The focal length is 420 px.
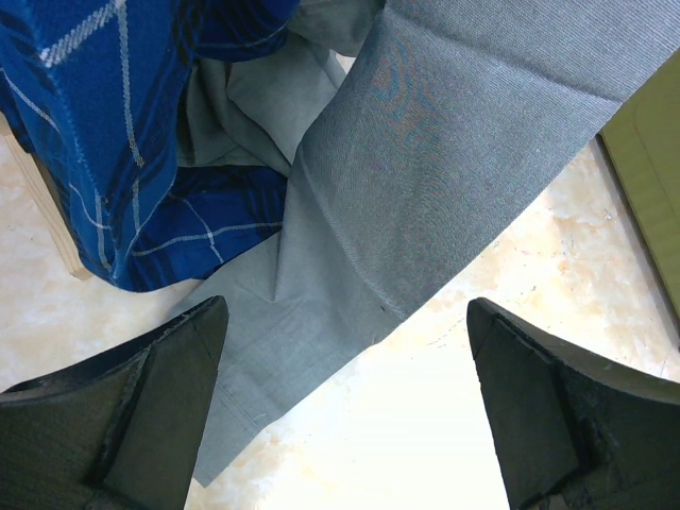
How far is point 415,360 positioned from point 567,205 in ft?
0.77

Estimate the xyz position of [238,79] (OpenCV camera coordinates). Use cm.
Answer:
(-8.5, -14.1, 33.0)

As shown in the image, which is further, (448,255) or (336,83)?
(336,83)

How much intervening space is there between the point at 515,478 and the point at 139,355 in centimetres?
9.8

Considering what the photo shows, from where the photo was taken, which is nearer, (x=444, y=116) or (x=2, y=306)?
(x=444, y=116)

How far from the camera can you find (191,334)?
11.8 centimetres

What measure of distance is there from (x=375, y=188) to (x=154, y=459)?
12.0 centimetres

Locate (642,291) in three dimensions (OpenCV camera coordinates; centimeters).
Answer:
(29.9, 3.6, 41.4)

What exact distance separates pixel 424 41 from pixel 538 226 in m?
0.34

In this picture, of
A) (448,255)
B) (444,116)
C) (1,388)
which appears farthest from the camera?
(1,388)

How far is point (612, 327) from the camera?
39.6cm

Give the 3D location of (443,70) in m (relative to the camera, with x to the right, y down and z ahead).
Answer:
(0.030, -0.057, 0.126)

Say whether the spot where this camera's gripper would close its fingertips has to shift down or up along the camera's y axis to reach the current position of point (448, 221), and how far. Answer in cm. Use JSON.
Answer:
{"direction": "up", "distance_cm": 3.2}

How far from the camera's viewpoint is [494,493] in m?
0.33

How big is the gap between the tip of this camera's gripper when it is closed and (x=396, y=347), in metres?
0.21

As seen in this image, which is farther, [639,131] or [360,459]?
[639,131]

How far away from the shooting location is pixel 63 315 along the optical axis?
1.015ft

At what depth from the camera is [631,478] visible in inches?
2.56

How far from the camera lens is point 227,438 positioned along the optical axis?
304 mm

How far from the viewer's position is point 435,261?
168mm

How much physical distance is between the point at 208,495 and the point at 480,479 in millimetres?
212

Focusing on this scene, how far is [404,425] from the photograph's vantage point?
33.4 centimetres

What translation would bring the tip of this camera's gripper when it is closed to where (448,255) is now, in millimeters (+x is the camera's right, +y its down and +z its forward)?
(39, -19, 13)

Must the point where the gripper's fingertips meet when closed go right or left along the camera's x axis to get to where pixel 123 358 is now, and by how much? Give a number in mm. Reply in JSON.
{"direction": "left", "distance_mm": 50}

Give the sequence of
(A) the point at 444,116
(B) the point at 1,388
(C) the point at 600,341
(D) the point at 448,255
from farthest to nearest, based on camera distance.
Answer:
(C) the point at 600,341, (B) the point at 1,388, (D) the point at 448,255, (A) the point at 444,116

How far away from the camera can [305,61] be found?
37.6 centimetres

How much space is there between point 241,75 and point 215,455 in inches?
11.51
